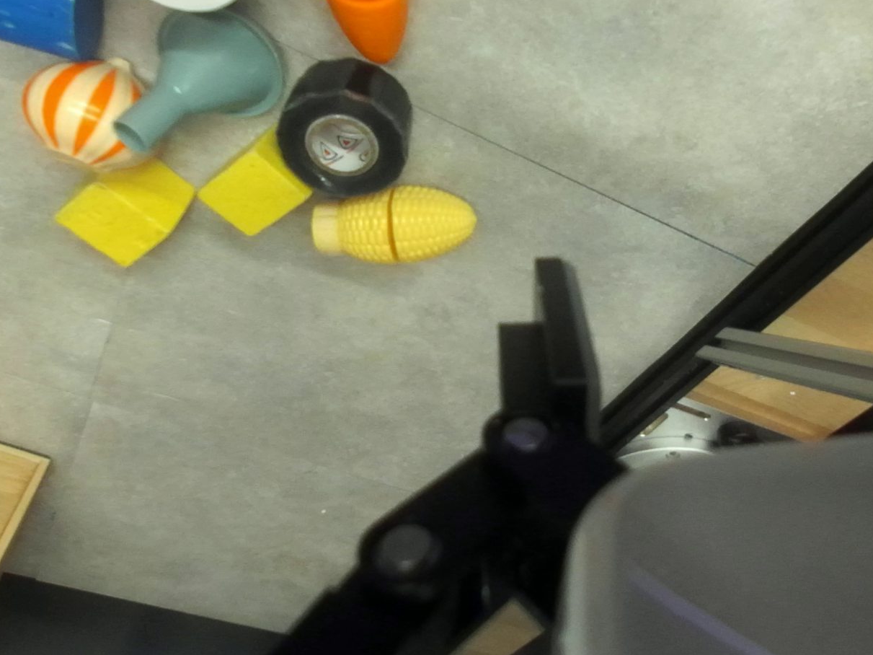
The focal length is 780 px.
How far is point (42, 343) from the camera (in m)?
0.490
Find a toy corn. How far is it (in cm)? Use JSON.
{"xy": [395, 226], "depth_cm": 36.7}
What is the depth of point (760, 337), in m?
0.402
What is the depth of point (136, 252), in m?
0.386
